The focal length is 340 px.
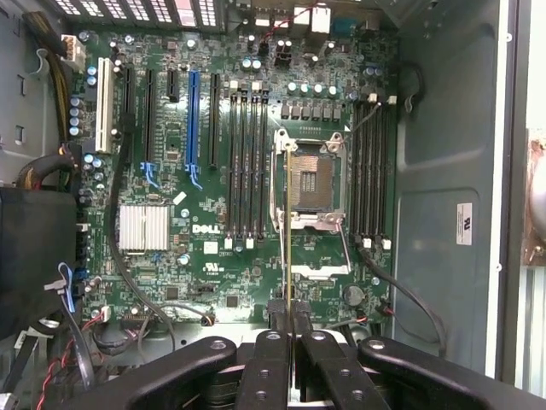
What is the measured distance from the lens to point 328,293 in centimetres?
34.5

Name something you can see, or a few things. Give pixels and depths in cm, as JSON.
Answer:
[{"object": "processor socket", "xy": [309, 184], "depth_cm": 33.8}]

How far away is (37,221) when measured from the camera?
0.782ft

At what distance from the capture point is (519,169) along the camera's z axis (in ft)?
0.657

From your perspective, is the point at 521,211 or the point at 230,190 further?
the point at 230,190

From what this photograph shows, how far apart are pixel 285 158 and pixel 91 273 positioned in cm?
21.8

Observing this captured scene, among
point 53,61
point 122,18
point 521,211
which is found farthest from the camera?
point 122,18

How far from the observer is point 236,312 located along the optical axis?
336mm

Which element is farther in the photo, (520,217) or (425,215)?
(425,215)

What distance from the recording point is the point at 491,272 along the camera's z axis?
0.201 metres

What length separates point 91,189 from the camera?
0.320 meters

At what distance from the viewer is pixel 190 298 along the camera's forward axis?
0.331 meters

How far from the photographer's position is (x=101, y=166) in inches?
12.55

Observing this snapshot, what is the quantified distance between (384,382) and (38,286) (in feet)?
0.825

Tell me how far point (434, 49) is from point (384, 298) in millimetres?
241

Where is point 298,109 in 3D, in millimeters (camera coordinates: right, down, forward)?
(26, -98, 332)

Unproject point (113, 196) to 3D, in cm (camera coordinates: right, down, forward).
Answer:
(-14.9, -1.2, 31.5)

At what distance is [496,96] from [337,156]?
0.516ft
